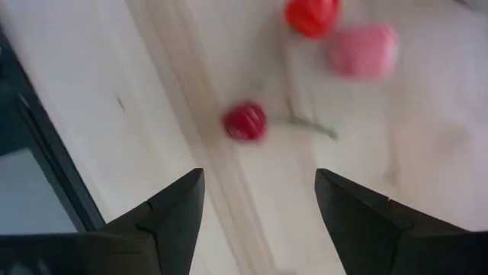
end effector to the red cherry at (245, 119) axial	2.3 cm
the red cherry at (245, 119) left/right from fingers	left 1.0 cm
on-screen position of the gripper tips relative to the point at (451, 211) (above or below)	above
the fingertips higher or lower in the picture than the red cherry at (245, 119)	lower
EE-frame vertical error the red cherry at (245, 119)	up 2.1 cm
